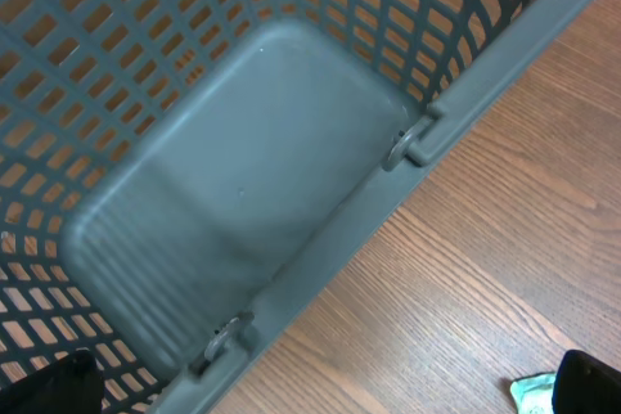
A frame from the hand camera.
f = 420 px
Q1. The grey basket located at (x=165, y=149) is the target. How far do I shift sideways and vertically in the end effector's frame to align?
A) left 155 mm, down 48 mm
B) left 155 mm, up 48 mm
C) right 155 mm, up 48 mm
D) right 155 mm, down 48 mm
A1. A

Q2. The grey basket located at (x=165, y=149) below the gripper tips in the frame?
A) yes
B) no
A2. B

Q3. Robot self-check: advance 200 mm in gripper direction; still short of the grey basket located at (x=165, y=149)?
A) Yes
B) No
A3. A

